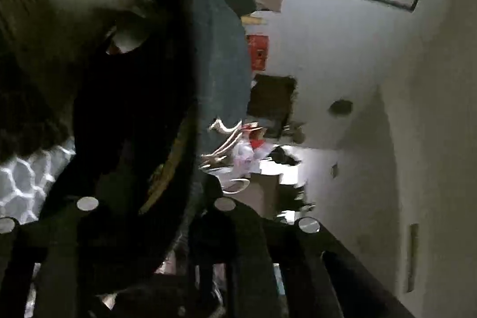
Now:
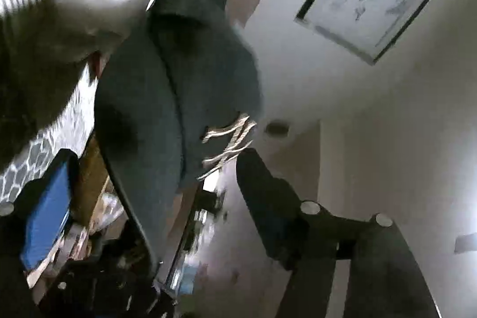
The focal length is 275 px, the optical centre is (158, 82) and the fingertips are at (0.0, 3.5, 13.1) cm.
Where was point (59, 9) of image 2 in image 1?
[55, 6]
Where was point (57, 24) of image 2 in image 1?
[56, 21]
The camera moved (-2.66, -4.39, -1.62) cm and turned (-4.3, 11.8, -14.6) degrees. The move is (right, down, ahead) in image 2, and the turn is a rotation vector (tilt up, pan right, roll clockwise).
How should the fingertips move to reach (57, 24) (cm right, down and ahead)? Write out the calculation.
In image 1: (56, 21)
Lens distortion: small
Corrected for the turn = (56, 21) rotated by (4.3, -11.8, 14.6) degrees = (7, -43)
Shift in y = -43 - 24 = -67 px
Pixels from centre = -43 - 82 = -125 px
Depth = (focal length · move down - pixels from centre · move ahead) / shift = (275 · (-4.39) - (-125) · (-1.62)) / (-67) = (-1207.25 - 202.5) / (-67) = -1409.75 / (-67) = 21.0 cm
Right of the camera ≈ -8.3 cm
Down from the camera ≈ -4.7 cm
Offset = (right, down, depth) - fingertips = (-8.3, -4.7, 21.0) - (0.0, 3.5, 13.1) = (-8.3, -8.2, 7.9) cm
Between the fingers? no
